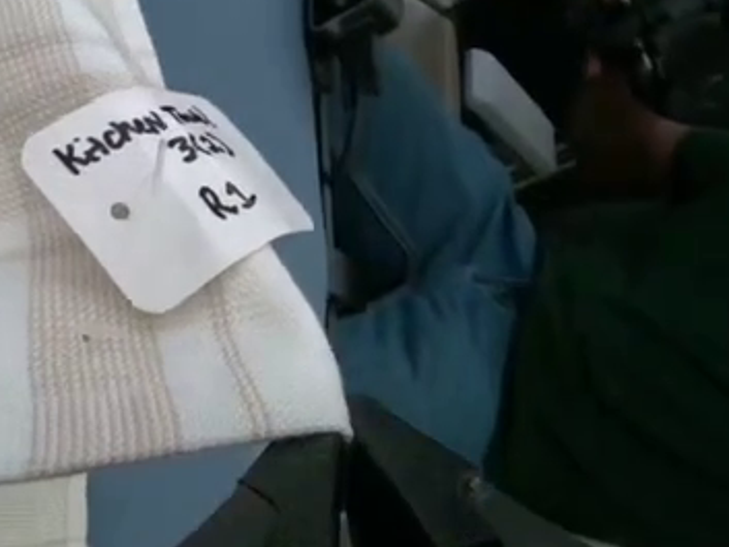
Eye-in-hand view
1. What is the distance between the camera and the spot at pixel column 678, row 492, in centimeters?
58.6 centimeters, roughly.
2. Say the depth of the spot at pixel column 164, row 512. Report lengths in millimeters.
I'd say 242 millimeters.
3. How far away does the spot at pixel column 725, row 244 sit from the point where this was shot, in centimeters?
64.6 centimeters or so.
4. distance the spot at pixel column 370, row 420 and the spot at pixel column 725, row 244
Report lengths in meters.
0.641 meters
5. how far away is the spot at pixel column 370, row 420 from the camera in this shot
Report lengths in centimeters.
About 9.1 centimeters.
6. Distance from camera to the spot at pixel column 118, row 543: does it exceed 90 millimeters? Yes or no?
yes
